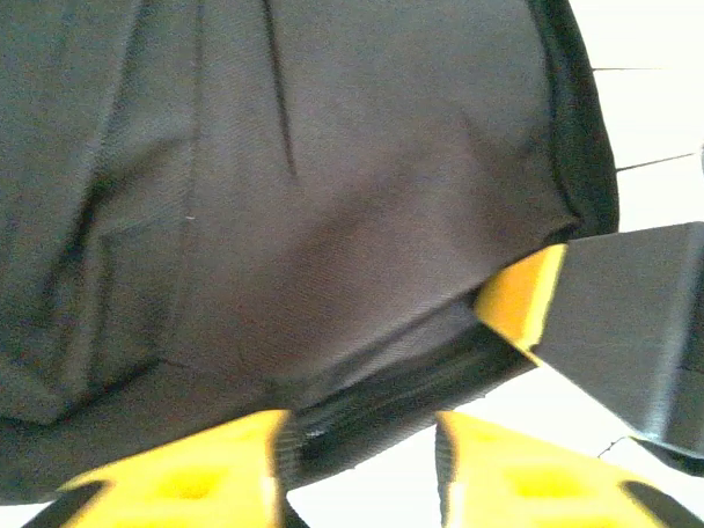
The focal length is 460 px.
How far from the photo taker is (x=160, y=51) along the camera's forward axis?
152 millimetres

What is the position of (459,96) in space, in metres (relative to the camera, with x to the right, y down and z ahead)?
(0.046, -0.072, 0.197)

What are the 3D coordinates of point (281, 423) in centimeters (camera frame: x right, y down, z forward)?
(-1.4, 3.2, 9.3)

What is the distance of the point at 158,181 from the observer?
0.486 ft

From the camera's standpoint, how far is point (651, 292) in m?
0.12

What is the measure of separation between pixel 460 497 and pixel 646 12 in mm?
627

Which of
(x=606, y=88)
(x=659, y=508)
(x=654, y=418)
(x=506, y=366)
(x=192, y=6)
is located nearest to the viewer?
(x=659, y=508)

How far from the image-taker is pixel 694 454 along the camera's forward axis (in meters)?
0.11

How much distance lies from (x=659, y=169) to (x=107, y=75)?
49.7 cm

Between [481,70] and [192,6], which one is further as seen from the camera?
[481,70]

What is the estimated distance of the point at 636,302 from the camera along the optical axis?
123mm

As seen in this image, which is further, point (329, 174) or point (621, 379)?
point (329, 174)

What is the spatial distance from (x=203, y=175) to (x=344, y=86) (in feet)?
0.21

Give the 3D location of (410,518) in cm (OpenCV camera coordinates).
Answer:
(3.2, 13.9, 24.7)

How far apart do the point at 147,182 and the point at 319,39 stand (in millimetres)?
84

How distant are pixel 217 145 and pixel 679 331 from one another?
0.485 feet

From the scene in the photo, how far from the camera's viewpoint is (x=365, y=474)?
0.789 ft

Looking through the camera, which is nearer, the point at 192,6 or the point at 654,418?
the point at 654,418

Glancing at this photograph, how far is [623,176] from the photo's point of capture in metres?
0.42

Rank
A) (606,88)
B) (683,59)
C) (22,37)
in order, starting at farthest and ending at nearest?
(683,59)
(606,88)
(22,37)

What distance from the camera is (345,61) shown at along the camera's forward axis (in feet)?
0.58

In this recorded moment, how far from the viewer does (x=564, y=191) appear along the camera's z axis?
8.53 inches

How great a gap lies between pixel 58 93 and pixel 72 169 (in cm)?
2.5
